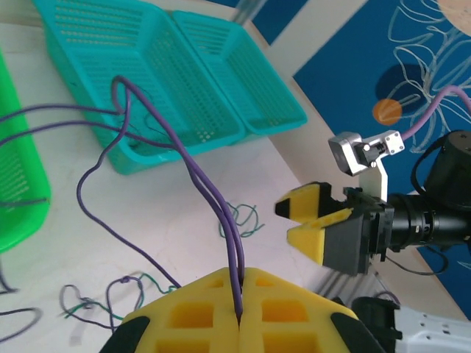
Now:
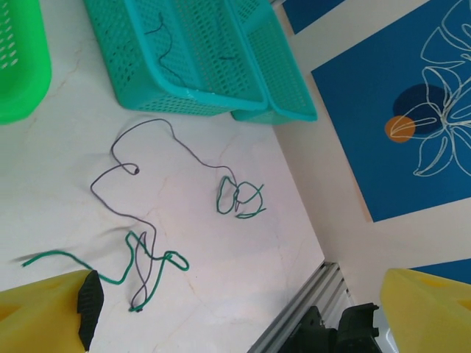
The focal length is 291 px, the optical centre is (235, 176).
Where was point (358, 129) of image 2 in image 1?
[349, 120]
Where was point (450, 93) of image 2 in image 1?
[426, 67]
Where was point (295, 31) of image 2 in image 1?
[269, 42]
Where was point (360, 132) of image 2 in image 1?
[351, 123]
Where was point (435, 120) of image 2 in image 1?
[418, 96]
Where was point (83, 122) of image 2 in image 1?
[91, 198]
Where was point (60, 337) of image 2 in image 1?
on the gripper
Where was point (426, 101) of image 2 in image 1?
[405, 80]
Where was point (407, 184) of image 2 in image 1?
[407, 162]
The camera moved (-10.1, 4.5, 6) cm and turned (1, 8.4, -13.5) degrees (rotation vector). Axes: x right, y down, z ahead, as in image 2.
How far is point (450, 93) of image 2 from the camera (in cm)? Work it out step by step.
In image 1: (426, 67)
Lens distortion: small
Without the rotation = (426, 67) rotated by (-1, -8.4, 13.5) degrees = (387, 120)
Shift in x = 387 - 450 = -63 px
Pixels from centre = 387 - 235 = 152 px
Depth = (focal length * move right - pixels from centre * move ahead) / shift = (291 * (-10.1) - 152 * 6) / (-63) = (-2939.1 - 912) / (-63) = -3851.1 / (-63) = 61.1 cm
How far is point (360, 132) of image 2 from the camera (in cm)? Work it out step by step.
In image 1: (351, 123)
Lens distortion: small
Without the rotation = (351, 123) rotated by (-1, -8.4, 13.5) degrees = (312, 153)
Shift in x = 312 - 360 = -48 px
Pixels from centre = 312 - 235 = 77 px
Depth = (focal length * move right - pixels from centre * move ahead) / shift = (291 * (-10.1) - 77 * 6) / (-48) = (-2939.1 - 462) / (-48) = -3401.1 / (-48) = 70.9 cm
